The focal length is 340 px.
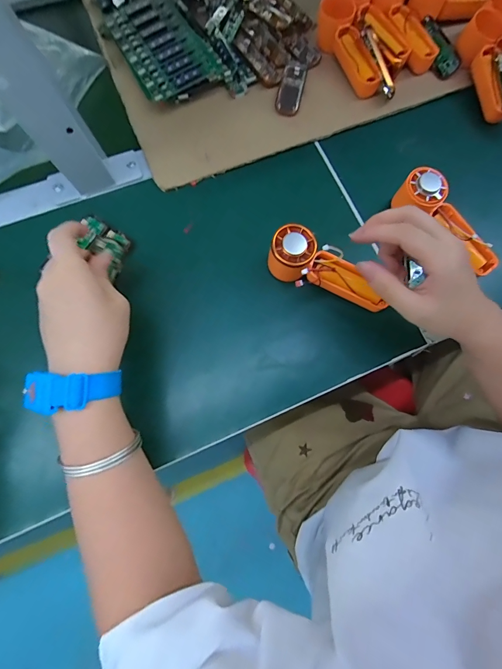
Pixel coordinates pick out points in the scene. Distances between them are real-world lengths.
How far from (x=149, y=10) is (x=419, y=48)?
0.34 m

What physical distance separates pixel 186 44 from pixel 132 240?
0.25m

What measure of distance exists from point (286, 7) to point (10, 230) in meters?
0.44

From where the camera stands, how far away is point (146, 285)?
0.39 metres

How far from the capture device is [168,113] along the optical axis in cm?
40.7

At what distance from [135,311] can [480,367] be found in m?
0.35

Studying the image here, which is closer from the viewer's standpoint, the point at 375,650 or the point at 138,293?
the point at 375,650

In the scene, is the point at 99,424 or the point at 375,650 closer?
the point at 375,650

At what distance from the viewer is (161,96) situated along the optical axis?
0.37 metres

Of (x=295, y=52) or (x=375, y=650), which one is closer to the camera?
(x=375, y=650)

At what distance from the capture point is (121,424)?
288 mm

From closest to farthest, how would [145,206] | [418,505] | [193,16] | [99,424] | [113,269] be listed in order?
[418,505]
[99,424]
[113,269]
[145,206]
[193,16]

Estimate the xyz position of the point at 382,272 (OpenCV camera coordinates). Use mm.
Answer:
(105, -50, 254)

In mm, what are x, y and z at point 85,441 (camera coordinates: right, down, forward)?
(-119, 76, 264)

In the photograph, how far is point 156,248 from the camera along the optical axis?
37.8 centimetres

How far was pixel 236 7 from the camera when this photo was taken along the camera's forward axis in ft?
1.39

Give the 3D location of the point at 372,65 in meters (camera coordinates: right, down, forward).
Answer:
(0.145, -0.322, 0.364)

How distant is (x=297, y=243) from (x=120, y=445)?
0.738 ft

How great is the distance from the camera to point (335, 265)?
1.076 feet

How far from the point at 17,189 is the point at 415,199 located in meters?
0.44

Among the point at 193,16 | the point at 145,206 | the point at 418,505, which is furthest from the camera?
the point at 193,16

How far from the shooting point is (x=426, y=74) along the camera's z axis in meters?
0.39

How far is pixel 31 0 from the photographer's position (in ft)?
1.57
